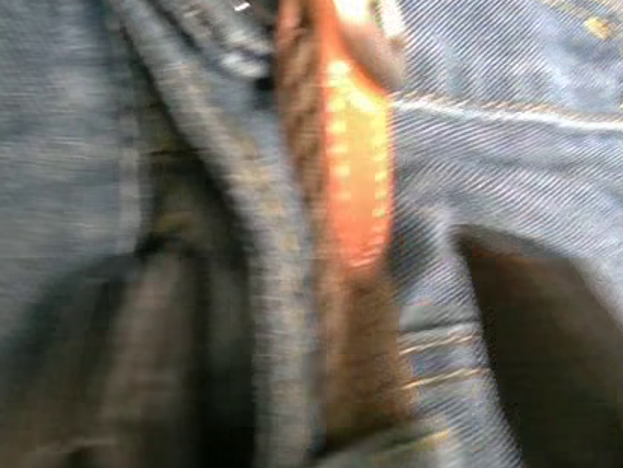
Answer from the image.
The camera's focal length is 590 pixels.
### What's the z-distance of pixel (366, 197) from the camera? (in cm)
10.1 cm

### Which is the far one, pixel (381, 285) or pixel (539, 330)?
pixel (381, 285)

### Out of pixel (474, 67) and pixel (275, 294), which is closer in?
pixel (275, 294)

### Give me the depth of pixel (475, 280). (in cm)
9.1 cm

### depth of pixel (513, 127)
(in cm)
14.4 cm

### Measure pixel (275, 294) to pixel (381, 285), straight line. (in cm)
1.9 cm

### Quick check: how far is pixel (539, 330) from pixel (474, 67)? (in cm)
8.2 cm

